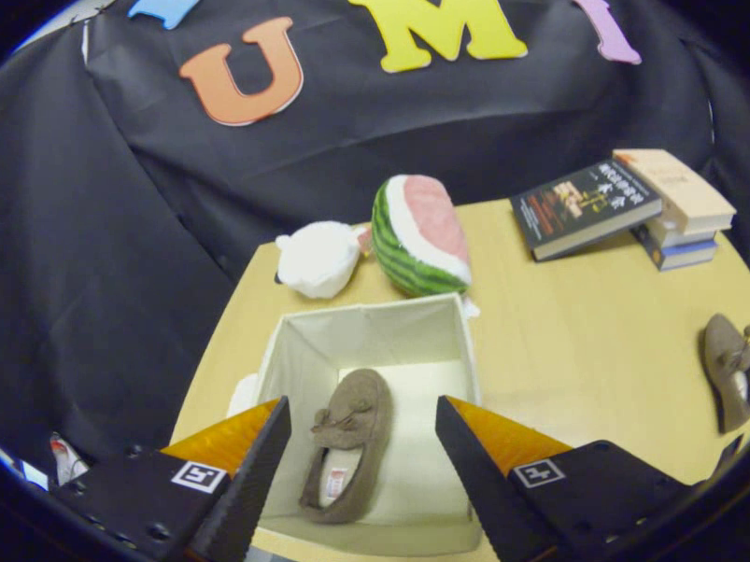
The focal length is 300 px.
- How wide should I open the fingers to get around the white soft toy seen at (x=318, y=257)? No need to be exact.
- 5 in.
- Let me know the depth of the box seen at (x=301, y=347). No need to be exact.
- 12 in.
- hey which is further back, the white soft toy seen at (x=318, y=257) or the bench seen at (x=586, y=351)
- The white soft toy.
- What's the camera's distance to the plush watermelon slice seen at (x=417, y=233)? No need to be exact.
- 16 in.
